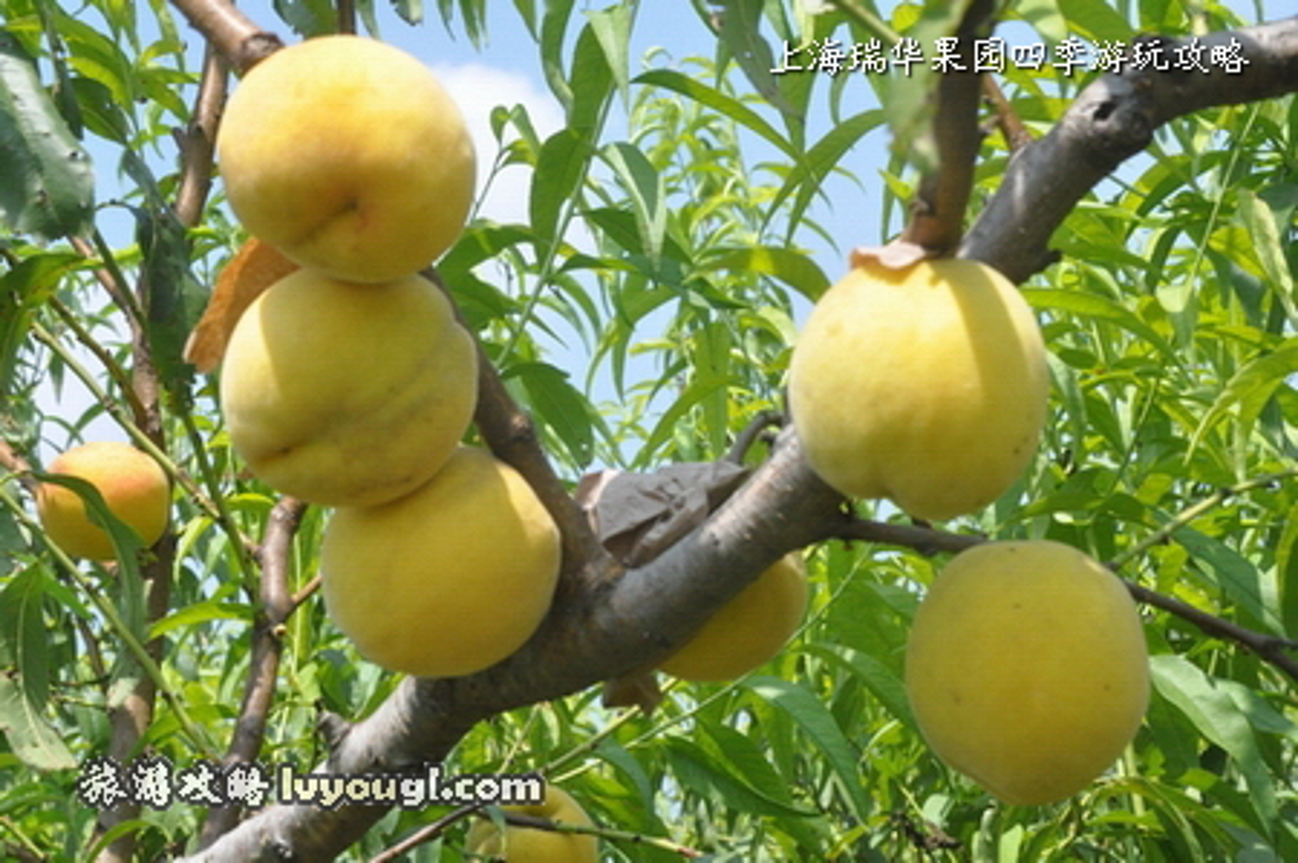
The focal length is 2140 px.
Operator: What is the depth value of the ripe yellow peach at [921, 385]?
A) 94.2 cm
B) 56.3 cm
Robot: B) 56.3 cm
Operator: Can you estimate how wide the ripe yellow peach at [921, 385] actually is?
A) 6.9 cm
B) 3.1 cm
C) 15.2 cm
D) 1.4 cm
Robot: A) 6.9 cm
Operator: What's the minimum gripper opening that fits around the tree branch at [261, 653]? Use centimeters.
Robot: 1.1 cm
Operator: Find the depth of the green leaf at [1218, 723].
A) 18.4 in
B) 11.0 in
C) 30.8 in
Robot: C) 30.8 in
